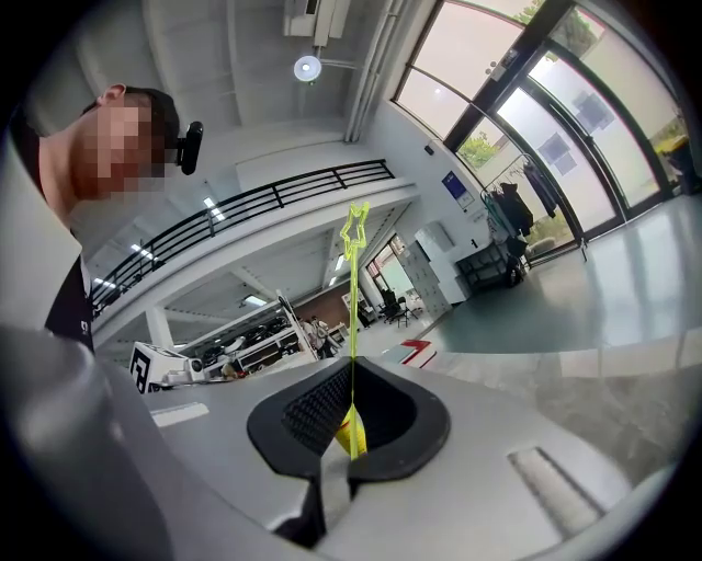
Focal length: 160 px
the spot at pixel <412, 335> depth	3.43 m
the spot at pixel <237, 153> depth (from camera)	2.84 m
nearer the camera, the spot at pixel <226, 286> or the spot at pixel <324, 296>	the spot at pixel <226, 286>
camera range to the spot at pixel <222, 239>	2.03 m
